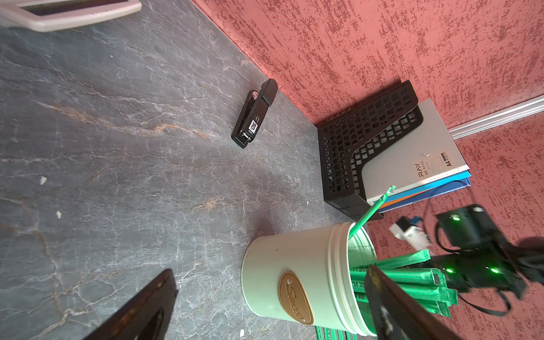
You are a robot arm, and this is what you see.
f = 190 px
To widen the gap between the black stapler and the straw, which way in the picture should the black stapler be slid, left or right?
Left.
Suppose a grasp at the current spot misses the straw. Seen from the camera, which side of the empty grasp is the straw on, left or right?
Right.
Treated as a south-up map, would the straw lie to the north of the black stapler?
Yes.
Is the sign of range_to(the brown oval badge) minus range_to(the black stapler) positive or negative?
Negative.
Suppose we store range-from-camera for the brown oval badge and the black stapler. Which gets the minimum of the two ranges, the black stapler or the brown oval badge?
The brown oval badge.
